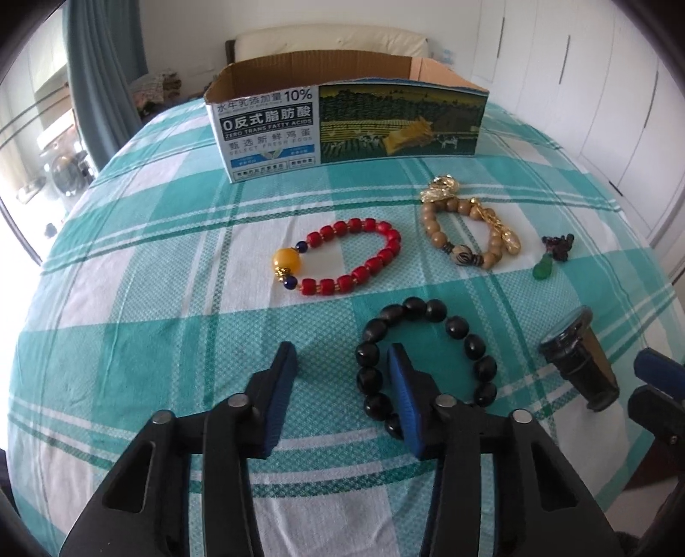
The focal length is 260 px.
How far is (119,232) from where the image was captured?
18.5 centimetres

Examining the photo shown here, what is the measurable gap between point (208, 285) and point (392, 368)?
0.388 ft

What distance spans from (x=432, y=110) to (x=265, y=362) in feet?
0.829

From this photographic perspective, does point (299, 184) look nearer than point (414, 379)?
No

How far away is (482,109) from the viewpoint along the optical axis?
0.676ft

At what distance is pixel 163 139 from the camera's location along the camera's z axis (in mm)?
320

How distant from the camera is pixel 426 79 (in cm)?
29.5

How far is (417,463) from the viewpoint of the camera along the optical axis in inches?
3.70

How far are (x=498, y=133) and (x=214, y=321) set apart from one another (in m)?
0.465

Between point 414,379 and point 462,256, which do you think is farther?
point 462,256

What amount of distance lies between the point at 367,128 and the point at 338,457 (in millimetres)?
244

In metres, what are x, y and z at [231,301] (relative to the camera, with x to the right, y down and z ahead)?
(-0.063, 0.010, 0.144)

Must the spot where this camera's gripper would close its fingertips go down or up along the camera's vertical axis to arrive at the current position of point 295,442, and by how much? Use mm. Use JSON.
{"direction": "down", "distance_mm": 35}

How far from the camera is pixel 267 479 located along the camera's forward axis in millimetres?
90

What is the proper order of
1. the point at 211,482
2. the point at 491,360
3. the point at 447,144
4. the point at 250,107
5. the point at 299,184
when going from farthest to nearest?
1. the point at 447,144
2. the point at 299,184
3. the point at 250,107
4. the point at 491,360
5. the point at 211,482

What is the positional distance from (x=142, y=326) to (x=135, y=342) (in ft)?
0.039

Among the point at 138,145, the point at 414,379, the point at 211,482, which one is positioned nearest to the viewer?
the point at 211,482

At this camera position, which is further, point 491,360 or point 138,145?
point 138,145

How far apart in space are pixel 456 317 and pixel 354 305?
55mm

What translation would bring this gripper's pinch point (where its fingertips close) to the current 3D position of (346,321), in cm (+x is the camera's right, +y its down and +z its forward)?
(0.4, -1.5, 0.7)

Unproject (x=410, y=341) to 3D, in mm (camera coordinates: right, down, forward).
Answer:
(36, 30, 130)

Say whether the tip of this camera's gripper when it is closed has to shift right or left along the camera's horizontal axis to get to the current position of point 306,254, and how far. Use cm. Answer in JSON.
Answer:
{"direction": "left", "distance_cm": 2.1}

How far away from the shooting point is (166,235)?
0.179m

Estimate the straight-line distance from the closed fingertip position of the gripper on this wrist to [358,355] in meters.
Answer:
0.014

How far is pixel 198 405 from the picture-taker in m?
0.108

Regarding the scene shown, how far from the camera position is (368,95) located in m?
0.181

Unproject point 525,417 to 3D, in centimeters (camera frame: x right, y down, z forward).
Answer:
(6.0, 4.3, 6.2)
